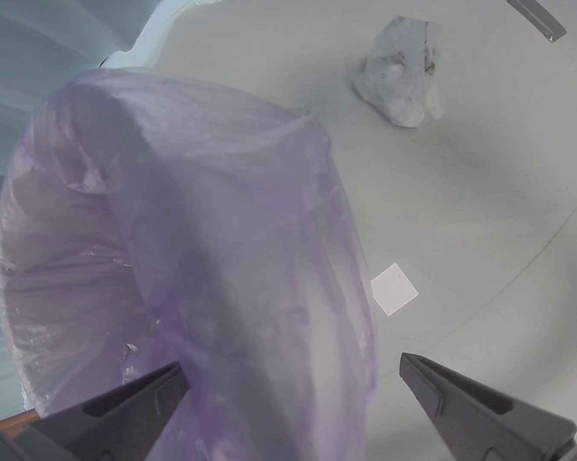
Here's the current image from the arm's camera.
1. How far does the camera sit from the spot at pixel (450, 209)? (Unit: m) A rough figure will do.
Around 0.23 meters.
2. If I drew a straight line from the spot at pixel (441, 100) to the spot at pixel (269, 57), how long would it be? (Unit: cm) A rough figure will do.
~24 centimeters
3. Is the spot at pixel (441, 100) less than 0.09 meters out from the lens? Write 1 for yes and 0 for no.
0
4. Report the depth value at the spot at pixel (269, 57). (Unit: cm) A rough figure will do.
About 29 centimeters from the camera.
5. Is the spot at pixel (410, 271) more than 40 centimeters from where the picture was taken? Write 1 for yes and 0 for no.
0
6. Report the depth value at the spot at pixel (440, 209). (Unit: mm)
The camera is 230 millimeters from the spot at pixel (440, 209).
